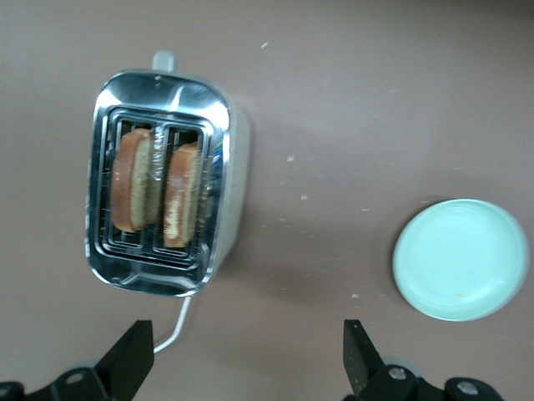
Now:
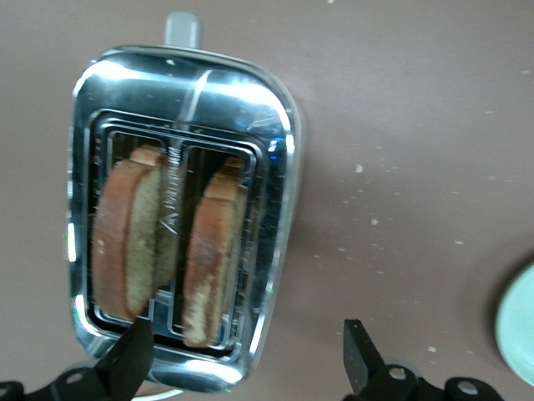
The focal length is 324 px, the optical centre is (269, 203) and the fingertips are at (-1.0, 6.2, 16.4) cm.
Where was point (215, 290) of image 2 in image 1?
[184, 198]
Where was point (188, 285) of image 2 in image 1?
[167, 197]
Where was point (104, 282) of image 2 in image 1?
[118, 199]
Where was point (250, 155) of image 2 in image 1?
[205, 131]
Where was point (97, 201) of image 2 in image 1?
[108, 164]
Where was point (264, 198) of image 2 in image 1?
[214, 156]
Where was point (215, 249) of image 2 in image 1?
[183, 175]
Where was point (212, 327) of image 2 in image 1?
[182, 225]
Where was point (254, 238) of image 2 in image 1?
[209, 182]
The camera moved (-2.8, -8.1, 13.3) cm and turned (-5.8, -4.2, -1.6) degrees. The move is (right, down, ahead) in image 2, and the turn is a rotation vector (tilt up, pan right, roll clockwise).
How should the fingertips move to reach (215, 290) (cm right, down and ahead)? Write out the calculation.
Match in image 1: (184, 198)
Lens distortion: small
Corrected for the turn = (184, 198) rotated by (5.8, 4.2, 1.6) degrees = (209, 163)
Shift in y = 163 − 290 = -127 px
Pixels from centre = 163 − 203 = -40 px
Depth = (focal length × move down − pixels from centre × move ahead) ÷ shift = (324 × (-8.1) − (-40) × 13.3) ÷ (-127) = (-2624.4 − (-532)) ÷ (-127) = -2092.4 ÷ (-127) = 16.5 cm
Right of the camera = (x − centre x) × depth ÷ focal length = (215 − 269) × 16.5 ÷ 324 = -2.8 cm
Down from the camera = (y − centre y) × depth ÷ focal length = (290 − 203) × 16.5 ÷ 324 = 4.4 cm
Offset = (right, down, depth) − fingertips = (-2.8, 4.4, 16.5) − (-1.0, 6.2, 16.4) = (-1.8, -1.8, 0.1) cm
If I closed now, would that point be between the fingertips? no
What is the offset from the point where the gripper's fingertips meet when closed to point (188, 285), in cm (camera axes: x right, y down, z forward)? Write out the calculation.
Match in image 1: (167, 197)
Lens distortion: small
Corrected for the turn = (167, 197) rotated by (5.8, 4.2, 1.6) degrees = (193, 162)
Shift in y = 162 − 285 = -123 px
Pixels from centre = 162 − 203 = -41 px
Depth = (focal length × move down − pixels from centre × move ahead) ÷ shift = (324 × (-8.1) − (-41) × 13.3) ÷ (-123) = (-2624.4 − (-545.3)) ÷ (-123) = -2079.1 ÷ (-123) = 16.9 cm
Right of the camera = (x − centre x) × depth ÷ focal length = (188 − 269) × 16.9 ÷ 324 = -4.2 cm
Down from the camera = (y − centre y) × depth ÷ focal length = (285 − 203) × 16.9 ÷ 324 = 4.3 cm
Offset = (right, down, depth) − fingertips = (-4.2, 4.3, 16.9) − (-1.0, 6.2, 16.4) = (-3.2, -1.9, 0.5) cm
If I closed now, would that point be between the fingertips? no
